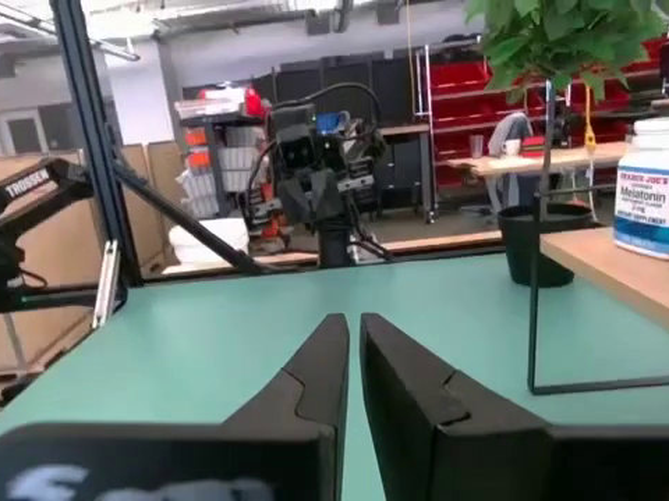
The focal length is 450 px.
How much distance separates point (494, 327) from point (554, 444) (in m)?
0.53

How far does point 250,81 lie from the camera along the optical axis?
424.7 cm

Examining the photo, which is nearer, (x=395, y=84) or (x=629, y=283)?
(x=629, y=283)

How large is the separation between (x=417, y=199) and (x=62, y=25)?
11.681ft

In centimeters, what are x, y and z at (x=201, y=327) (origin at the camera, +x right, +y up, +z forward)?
(-18.1, -10.5, 59.9)

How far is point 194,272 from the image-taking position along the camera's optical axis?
0.80 metres

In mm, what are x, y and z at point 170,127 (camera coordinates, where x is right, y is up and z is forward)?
(-1603, 1204, 4300)

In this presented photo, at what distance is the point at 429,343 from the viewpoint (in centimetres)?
51.1

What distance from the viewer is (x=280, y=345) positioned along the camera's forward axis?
0.53m

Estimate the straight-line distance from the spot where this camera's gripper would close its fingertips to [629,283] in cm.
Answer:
21.9

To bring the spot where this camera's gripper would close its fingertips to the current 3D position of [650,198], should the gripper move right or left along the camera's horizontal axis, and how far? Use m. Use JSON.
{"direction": "right", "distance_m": 0.190}

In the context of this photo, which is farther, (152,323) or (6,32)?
(6,32)

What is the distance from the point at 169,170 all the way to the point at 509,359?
3.85 metres

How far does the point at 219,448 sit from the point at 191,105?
9.638 feet

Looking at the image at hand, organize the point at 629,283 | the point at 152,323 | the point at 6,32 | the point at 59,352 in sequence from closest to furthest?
the point at 629,283, the point at 152,323, the point at 59,352, the point at 6,32

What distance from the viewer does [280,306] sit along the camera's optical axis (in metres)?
0.64

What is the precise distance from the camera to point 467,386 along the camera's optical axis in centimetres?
6.9

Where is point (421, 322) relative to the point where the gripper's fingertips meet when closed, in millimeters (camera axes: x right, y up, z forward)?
(102, -69, 452)

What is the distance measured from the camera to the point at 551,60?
0.54 metres

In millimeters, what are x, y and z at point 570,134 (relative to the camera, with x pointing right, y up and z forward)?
(1574, 779, 3096)

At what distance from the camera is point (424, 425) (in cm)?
6.3

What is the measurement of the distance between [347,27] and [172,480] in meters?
4.73

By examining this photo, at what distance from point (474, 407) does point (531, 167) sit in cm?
270.1

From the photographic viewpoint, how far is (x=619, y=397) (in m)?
0.40

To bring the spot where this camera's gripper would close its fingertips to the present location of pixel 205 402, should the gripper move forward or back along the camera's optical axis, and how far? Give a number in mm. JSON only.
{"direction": "forward", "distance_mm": 326}

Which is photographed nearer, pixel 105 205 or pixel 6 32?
pixel 105 205

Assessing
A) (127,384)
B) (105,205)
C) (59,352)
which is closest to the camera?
(127,384)
